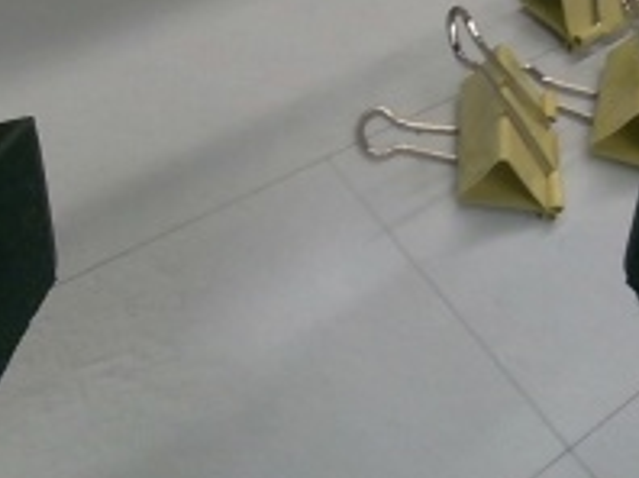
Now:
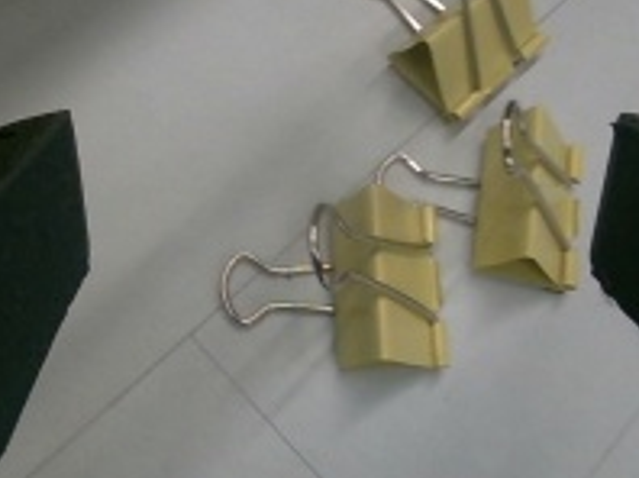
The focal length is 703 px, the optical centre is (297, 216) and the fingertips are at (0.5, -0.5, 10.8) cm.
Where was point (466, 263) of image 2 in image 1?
[582, 149]
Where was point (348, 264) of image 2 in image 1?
[472, 127]
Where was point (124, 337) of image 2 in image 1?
[270, 149]
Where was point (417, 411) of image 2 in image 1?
[530, 250]
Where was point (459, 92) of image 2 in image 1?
[582, 22]
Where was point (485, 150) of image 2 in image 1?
[604, 70]
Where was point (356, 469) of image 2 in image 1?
[466, 284]
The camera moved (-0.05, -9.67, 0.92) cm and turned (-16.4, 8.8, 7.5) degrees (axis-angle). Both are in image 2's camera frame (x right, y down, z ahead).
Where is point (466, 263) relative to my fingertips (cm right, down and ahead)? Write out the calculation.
Match in image 1: (582, 149)
Lens distortion: small
With the camera's turn undone = (582, 149) rotated by (16.4, -8.8, -7.5) degrees = (454, -89)
Parallax in y = -89 − 263 = -352 px
Pixels from centre = -89 − 216 = -305 px
Depth = (focal length × move down − pixels from centre × move ahead) ÷ parallax = (703 × (-9.67) − (-305) × 0.92) ÷ (-352) = (-6798.01 − (-280.6)) ÷ (-352) = -6517.41 ÷ (-352) = 18.5 cm
Right of the camera = (x − centre x) × depth ÷ focal length = (466 − 297) × 18.5 ÷ 703 = 4.4 cm
Down from the camera = (y − centre y) × depth ÷ focal length = (263 − 216) × 18.5 ÷ 703 = 1.2 cm
From the fingertips = (right, down, depth) − fingertips = (4.4, 1.2, 18.5) − (0.5, -0.5, 10.8) = (3.9, 1.7, 7.7) cm
Between the fingers? no
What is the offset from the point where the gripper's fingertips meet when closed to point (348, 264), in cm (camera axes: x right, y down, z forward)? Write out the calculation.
Match in image 1: (472, 127)
Lens distortion: small
With the camera's turn undone = (472, 127) rotated by (16.4, -8.8, -7.5) degrees = (343, -103)
Parallax in y = -103 − 264 = -367 px
Pixels from centre = -103 − 216 = -319 px
Depth = (focal length × move down − pixels from centre × move ahead) ÷ parallax = (703 × (-9.67) − (-319) × 0.92) ÷ (-367) = (-6798.01 − (-293.48)) ÷ (-367) = -6504.53 ÷ (-367) = 17.7 cm
Right of the camera = (x − centre x) × depth ÷ focal length = (348 − 297) × 17.7 ÷ 703 = 1.3 cm
Down from the camera = (y − centre y) × depth ÷ focal length = (264 − 216) × 17.7 ÷ 703 = 1.2 cm
From the fingertips = (right, down, depth) − fingertips = (1.3, 1.2, 17.7) − (0.5, -0.5, 10.8) = (0.8, 1.7, 6.9) cm
Between the fingers? no
